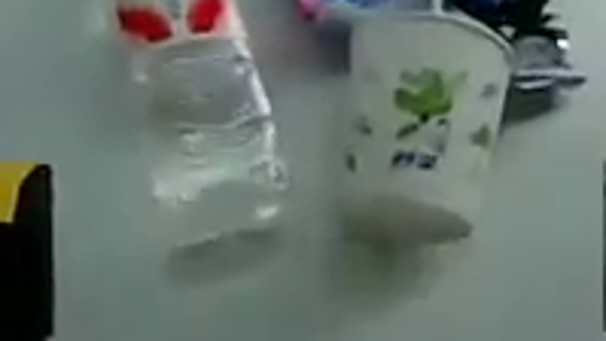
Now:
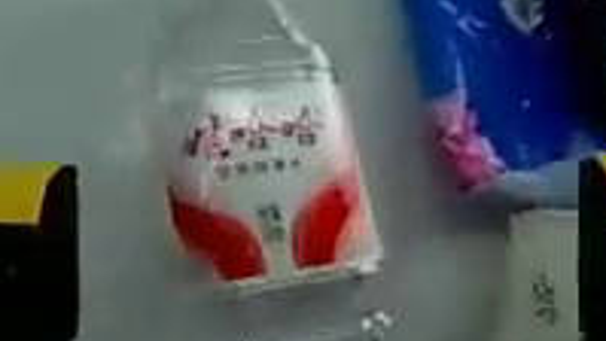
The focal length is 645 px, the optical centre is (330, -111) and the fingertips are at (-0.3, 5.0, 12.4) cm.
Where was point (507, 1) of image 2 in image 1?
out of view
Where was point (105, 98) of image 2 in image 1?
[65, 9]
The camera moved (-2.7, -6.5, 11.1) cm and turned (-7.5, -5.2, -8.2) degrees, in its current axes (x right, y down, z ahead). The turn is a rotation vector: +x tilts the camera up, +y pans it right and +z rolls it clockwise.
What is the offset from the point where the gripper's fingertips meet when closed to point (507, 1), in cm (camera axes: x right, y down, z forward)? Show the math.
In image 1: out of view, so can't triangulate
Estimated depth ≈ 23.6 cm
Right of the camera ≈ 6.7 cm
Down from the camera ≈ 4.3 cm
From the fingertips = (right, down, depth) - fingertips = (6.7, 4.3, 23.6) - (-0.3, 5.0, 12.4) = (7.0, -0.7, 11.2) cm
If I closed now, would that point be between the fingertips? no
